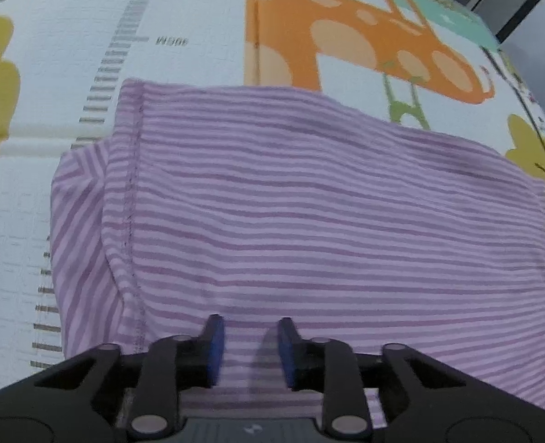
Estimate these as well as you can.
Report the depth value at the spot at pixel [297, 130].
Its depth is about 0.236 meters.

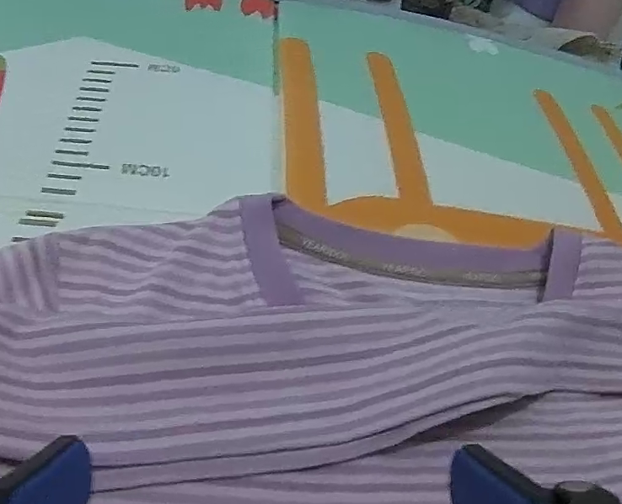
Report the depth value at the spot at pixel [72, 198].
Its depth is about 0.316 meters.

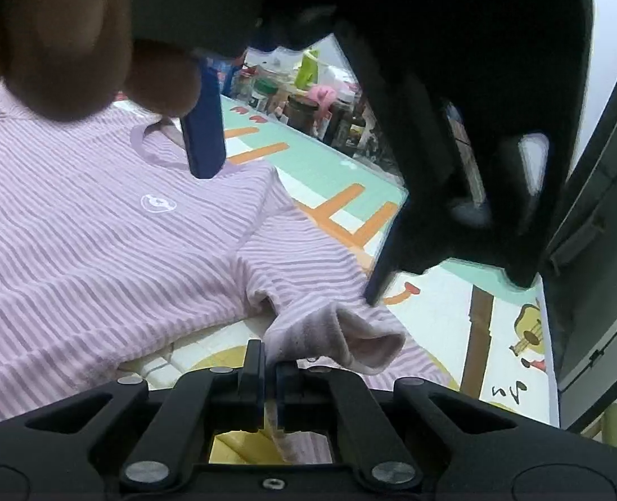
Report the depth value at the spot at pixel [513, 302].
Its depth is about 0.554 meters.

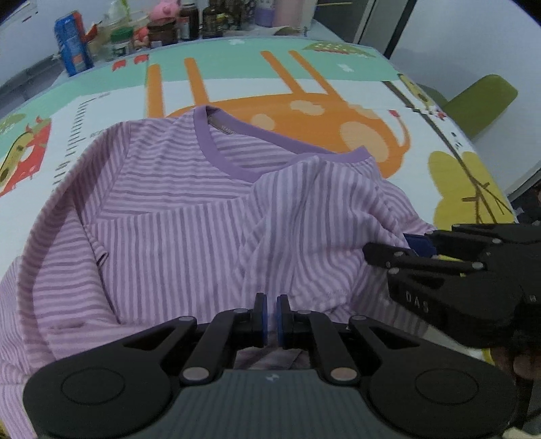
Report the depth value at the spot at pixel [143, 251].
Its depth is about 0.182 meters.

